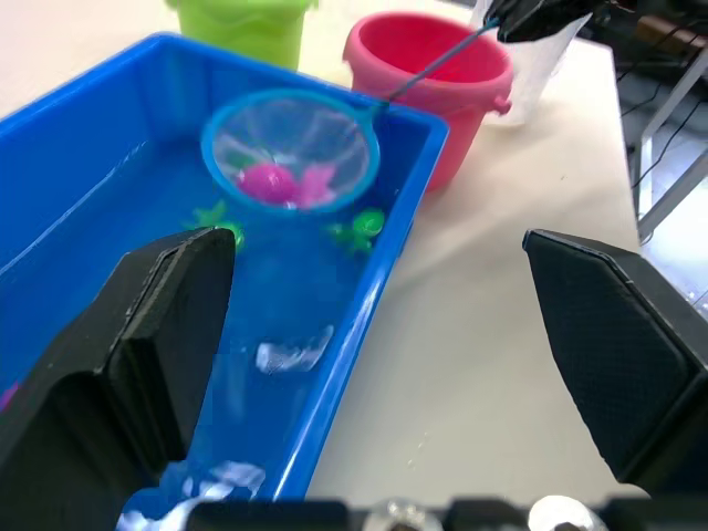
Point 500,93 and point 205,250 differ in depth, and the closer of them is point 205,250.
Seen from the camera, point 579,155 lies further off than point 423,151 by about 17.8 cm.
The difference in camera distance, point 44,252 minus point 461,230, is -8.5 cm.
